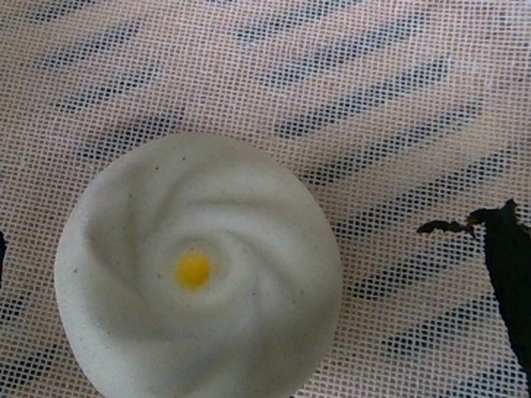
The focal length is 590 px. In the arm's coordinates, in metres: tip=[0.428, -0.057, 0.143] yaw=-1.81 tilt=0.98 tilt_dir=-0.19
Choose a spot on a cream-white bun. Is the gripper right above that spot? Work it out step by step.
Cream-white bun: pixel (201, 271)
Spot straight below the gripper: (236, 235)
Error right in the image: about -0.007 m
Error up in the image: about -0.007 m
Image right, in the arm's axes = (cos(yaw), sin(yaw)) = (cos(-1.81), sin(-1.81)) = (-0.237, -0.972)
Image up, in the arm's axes = (-sin(yaw), cos(yaw)) = (0.972, -0.237)
Move = error right * image right + error up * image up = -0.007 * (-0.237, -0.972) + (-0.007) * (0.972, -0.237) = (-0.005, 0.008) m
New position = tip + move = (0.428, -0.057) + (-0.005, 0.008) = (0.423, -0.049) m
Length of the move = sqrt((-0.005)^2 + 0.008^2) = 0.009 m
Lined up (within 0.02 m)? 0.009 < 0.02, so yes
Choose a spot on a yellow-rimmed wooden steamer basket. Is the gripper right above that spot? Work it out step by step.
Yellow-rimmed wooden steamer basket: pixel (385, 104)
Spot straight below the gripper: (236, 235)
Error right in the image: about 0.038 m
Error up in the image: about 0.039 m
Image right, in the arm's axes = (cos(yaw), sin(yaw)) = (cos(-1.81), sin(-1.81)) = (-0.237, -0.972)
Image up, in the arm's axes = (-sin(yaw), cos(yaw)) = (0.972, -0.237)
Move = error right * image right + error up * image up = 0.038 * (-0.237, -0.972) + 0.039 * (0.972, -0.237) = (0.029, -0.046) m
New position = tip + move = (0.428, -0.057) + (0.029, -0.046) = (0.457, -0.103) m
Length of the move = sqrt(0.029^2 + (-0.046)^2) = 0.054 m
Lined up (within 0.02 m)? 0.054 >= 0.02, so no
